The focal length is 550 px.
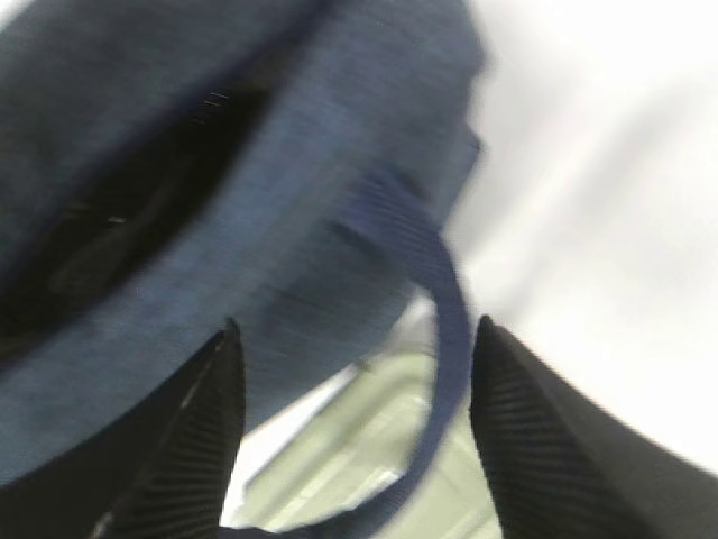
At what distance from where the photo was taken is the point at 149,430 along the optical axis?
0.262 feet

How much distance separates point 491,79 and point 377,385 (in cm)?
17.9

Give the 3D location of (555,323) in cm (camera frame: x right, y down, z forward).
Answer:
(10.2, 3.9, 29.0)

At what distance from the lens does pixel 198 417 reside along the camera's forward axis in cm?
9.0

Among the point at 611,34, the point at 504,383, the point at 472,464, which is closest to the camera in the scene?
the point at 504,383

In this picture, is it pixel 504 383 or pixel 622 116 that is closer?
pixel 504 383

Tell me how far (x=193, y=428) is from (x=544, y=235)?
0.243 m

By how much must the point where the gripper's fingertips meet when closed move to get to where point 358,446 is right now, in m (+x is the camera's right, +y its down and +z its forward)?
(0.000, 0.064, 0.130)

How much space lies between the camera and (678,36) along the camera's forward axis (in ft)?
0.948

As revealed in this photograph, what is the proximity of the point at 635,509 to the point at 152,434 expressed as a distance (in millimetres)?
62

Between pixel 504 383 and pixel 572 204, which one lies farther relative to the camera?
pixel 572 204

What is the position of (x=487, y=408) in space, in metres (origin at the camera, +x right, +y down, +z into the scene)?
(0.025, 0.031, 0.108)

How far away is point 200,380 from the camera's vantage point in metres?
0.094

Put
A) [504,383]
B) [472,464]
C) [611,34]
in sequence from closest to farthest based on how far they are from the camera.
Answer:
[504,383] → [472,464] → [611,34]

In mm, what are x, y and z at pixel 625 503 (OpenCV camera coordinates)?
(29, 28, 62)

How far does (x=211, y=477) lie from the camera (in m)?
0.098

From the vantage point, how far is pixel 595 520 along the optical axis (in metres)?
0.064

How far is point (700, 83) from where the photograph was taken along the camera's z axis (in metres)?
0.285

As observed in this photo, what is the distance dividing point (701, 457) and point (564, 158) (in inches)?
6.43

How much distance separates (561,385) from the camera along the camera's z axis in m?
0.094

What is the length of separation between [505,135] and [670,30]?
9.8 centimetres

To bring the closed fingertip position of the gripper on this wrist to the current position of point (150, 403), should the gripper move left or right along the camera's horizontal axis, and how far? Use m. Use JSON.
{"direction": "left", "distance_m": 0.032}

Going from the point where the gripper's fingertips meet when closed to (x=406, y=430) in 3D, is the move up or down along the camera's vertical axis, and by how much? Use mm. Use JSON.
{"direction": "down", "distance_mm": 55}

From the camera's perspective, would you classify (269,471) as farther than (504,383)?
Yes

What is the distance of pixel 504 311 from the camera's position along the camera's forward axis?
29.6 cm

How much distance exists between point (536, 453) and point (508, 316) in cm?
21.7

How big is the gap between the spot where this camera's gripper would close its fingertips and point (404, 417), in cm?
13.6
